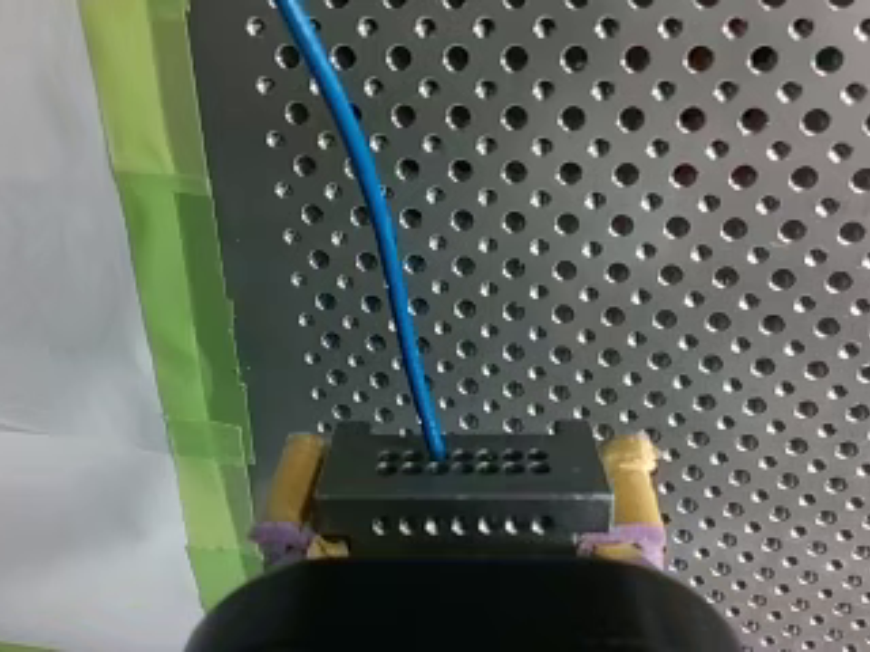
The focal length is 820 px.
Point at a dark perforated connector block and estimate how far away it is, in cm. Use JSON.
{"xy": [517, 495], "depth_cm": 11.0}
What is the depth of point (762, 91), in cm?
27.0
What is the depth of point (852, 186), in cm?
28.3
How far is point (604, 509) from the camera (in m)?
0.110
